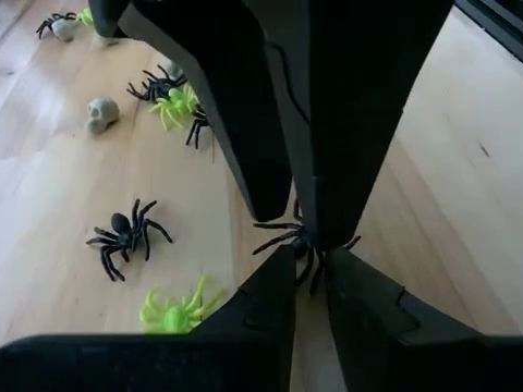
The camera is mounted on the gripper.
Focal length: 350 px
If y increases upward from the bottom of the image, is the y of the small yellow-green spider at pixel (174, 317) minus the y of the pale skull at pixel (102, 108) positive or negative?
Answer: Negative
If you rotated this photo by 180 degrees, would the pale skull be the higher of the two, compared with the black spider at pixel (121, 241)?
Answer: No
Is the small yellow-green spider at pixel (174, 317) lost if only the left half of the frame is kept?
Answer: No
If you faced the camera, which of your ears, left or right, would be nearer to the small yellow-green spider at pixel (174, 317)?
Answer: Right
